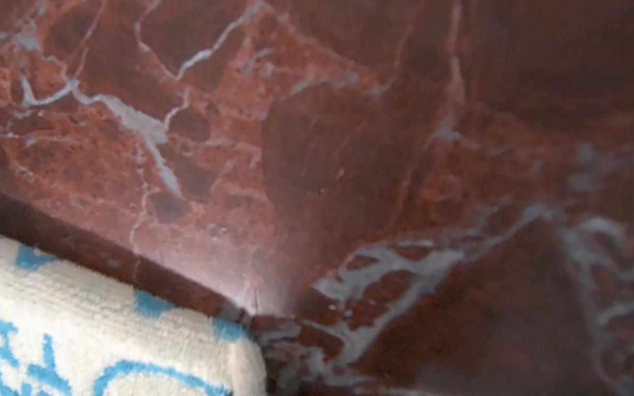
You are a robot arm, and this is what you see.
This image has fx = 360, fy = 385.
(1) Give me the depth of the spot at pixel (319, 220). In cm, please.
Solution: 8.0 cm
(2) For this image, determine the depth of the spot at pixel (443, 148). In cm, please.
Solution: 7.3 cm
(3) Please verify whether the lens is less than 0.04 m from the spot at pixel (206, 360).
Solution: Nope
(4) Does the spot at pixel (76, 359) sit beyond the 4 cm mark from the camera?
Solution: Yep
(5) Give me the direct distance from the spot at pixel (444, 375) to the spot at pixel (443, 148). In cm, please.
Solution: 4.6 cm
